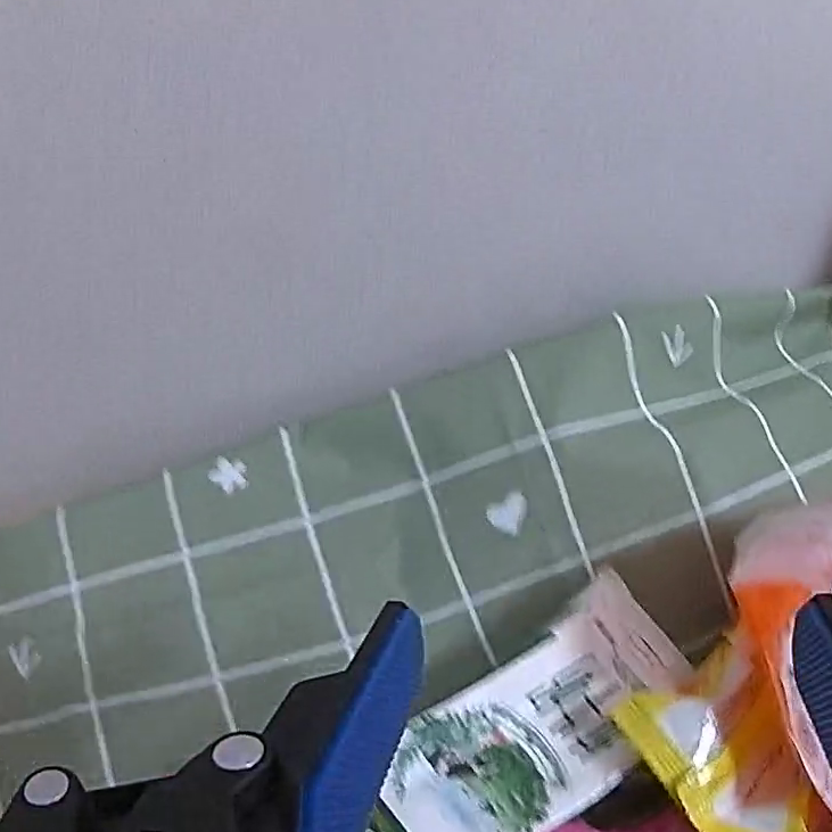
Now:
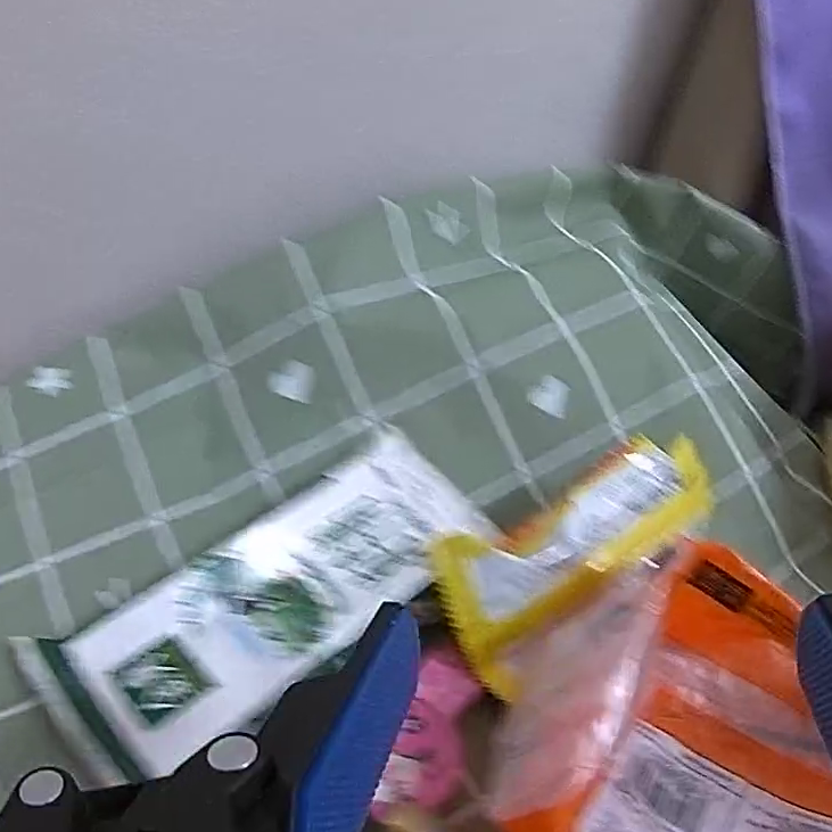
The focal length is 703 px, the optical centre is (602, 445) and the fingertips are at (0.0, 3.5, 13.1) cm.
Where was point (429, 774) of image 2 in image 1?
out of view
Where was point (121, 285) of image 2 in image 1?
[326, 380]
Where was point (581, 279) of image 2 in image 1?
[804, 413]
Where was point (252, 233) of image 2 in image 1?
[474, 342]
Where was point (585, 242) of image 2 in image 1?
[807, 371]
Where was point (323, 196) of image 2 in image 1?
[551, 306]
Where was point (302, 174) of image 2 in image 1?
[527, 279]
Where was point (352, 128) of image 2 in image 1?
[586, 235]
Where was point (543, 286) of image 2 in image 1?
[768, 420]
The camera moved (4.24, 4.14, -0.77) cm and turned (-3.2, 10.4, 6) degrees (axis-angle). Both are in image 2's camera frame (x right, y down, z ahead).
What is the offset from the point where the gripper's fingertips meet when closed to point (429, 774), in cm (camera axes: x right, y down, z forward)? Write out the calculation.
Match in image 1: out of view, so can't triangulate
Estimated depth ≈ 19.0 cm
Right of the camera ≈ -5.2 cm
Down from the camera ≈ 9.9 cm
From the fingertips = (right, down, depth) − fingertips = (-5.2, 9.9, 19.0) − (0.0, 3.5, 13.1) = (-5.2, 6.4, 5.9) cm
Would closing now pinch that exact spot? no
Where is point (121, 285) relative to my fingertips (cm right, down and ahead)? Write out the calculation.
Match in image 1: (326, 380)
Lens distortion: too large to triangulate
Estimated depth ≈ 23.2 cm
Right of the camera ≈ -19.6 cm
Down from the camera ≈ -6.5 cm
From the fingertips = (right, down, depth) − fingertips = (-19.6, -6.5, 23.2) − (0.0, 3.5, 13.1) = (-19.6, -10.0, 10.1) cm
Would closing now pinch that exact spot? no
